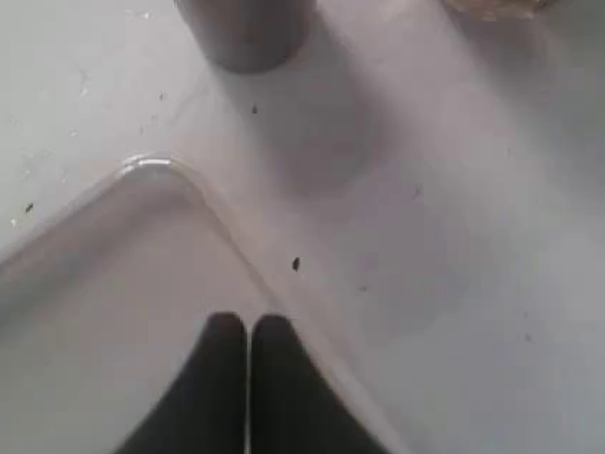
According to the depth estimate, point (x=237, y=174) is thirty-three centimetres from the camera.
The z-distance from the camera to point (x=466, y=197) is thirty-three centimetres.
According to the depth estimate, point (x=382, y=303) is thirty-two centimetres from the camera.
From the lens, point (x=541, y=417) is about thirty-one centimetres away.
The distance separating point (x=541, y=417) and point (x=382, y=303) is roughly eight centimetres.
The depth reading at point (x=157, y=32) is thirty-five centimetres.
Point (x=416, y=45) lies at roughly thirty-four centimetres from the camera.
